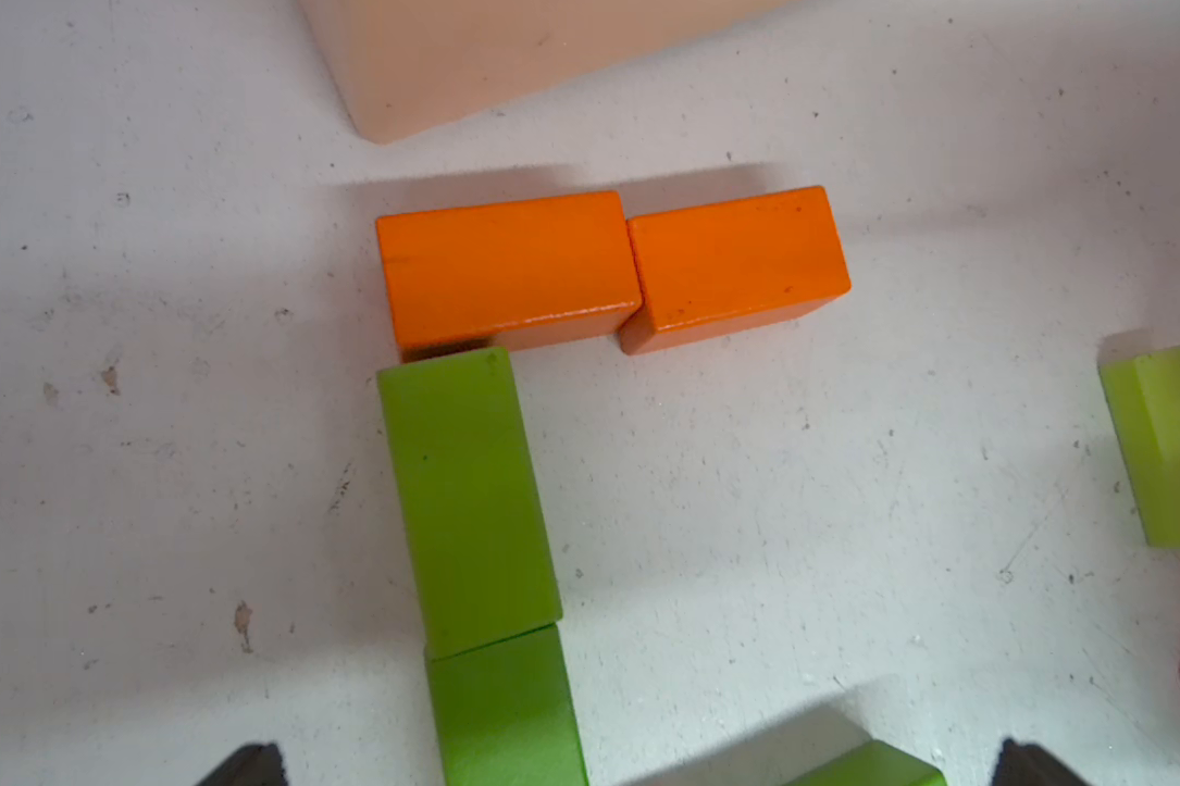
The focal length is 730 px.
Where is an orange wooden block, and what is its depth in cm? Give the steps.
Position in the image: (514, 274)
Edges: (387, 290), (633, 262)
Apparent size = sqrt((633 - 387)^2 + (290 - 262)^2) = 248 px
Real size: about 5.7 cm
Distance from the camera = focal length * real size / apparent size = 730 * 5.7 / 248 = 16.8 cm
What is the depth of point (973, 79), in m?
0.254
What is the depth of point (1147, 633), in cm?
23.5
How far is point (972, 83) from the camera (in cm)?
25.4
